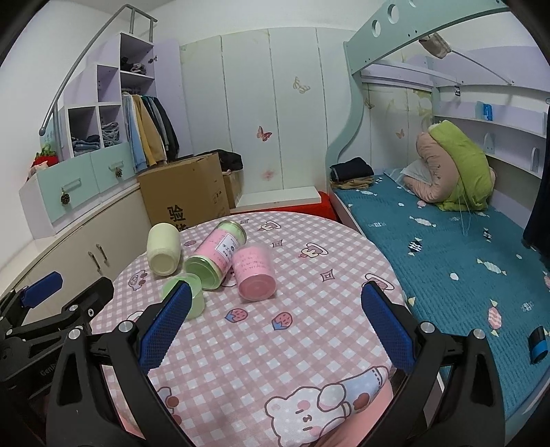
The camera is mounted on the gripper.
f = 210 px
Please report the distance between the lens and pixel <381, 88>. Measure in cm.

138.0 cm.

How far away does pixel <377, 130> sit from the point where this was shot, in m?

1.553 m.

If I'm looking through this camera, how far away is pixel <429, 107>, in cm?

139.0 cm.

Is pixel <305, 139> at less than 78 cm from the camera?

No.

